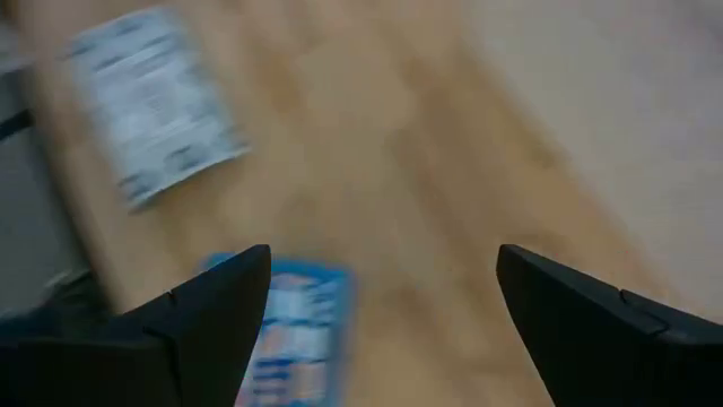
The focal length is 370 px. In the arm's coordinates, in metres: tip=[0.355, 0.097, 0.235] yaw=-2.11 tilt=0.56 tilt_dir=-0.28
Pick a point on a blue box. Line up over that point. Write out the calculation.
Blue box: pixel (299, 317)
Where the gripper would land: (412, 271)
Gap right in the picture ~ -0.095 m
Gap up in the picture ~ -0.040 m
Picture right, in the arm's axes = (cos(yaw), sin(yaw)) = (cos(-2.11), sin(-2.11)) = (-0.513, -0.858)
Picture up, in the arm's axes = (-sin(yaw), cos(yaw)) = (0.858, -0.513)
Move = gap right * picture right + gap up * picture up = -0.095 * (-0.513, -0.858) + (-0.040) * (0.858, -0.513) = (0.014, 0.102) m
New position = tip + move = (0.355, 0.097) + (0.014, 0.102) = (0.369, 0.199) m
Length of the move = sqrt(0.014**2 + 0.102**2) = 0.103 m
Lined up before moving (within 0.02 m)? 0.103 >= 0.02, so no
